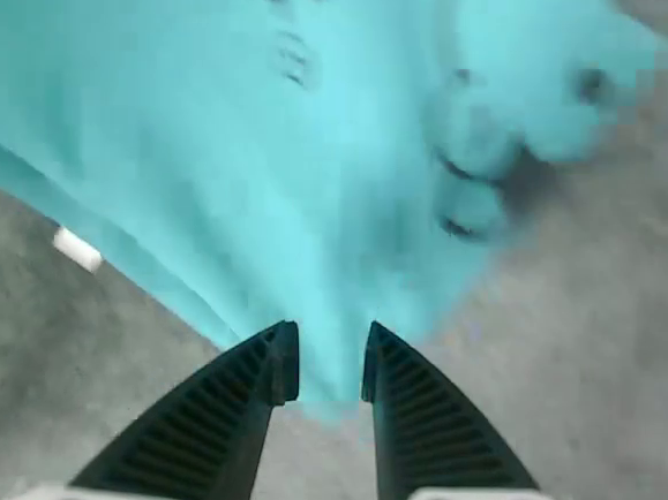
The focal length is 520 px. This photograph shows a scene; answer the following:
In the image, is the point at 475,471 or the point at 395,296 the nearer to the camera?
the point at 475,471

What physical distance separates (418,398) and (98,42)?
13.2 cm

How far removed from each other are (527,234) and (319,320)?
76mm

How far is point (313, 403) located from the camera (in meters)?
0.196

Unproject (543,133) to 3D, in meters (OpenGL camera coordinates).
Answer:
(0.064, 0.035, -0.159)

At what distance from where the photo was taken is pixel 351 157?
161mm

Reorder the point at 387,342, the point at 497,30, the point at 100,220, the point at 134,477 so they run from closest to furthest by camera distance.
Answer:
the point at 134,477 → the point at 387,342 → the point at 497,30 → the point at 100,220

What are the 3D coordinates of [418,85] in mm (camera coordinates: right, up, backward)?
(25, 48, -154)

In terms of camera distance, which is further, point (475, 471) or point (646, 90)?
point (646, 90)

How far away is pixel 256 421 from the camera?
0.106 m

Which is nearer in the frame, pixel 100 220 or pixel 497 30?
pixel 497 30

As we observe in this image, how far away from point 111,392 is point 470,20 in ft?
0.578

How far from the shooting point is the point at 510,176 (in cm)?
16.3

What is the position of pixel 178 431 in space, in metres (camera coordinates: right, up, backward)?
(-0.027, -0.032, -0.091)

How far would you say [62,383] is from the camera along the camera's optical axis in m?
0.194

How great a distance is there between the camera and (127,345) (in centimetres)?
18.7

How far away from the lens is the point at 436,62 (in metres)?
0.152

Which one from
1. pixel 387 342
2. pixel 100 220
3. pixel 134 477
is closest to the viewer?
pixel 134 477

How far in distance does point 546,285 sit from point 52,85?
0.168m

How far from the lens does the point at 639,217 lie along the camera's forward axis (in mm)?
168

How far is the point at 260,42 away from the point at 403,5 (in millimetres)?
42

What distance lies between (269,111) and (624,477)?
19.7 cm

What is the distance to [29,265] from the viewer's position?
0.579 feet
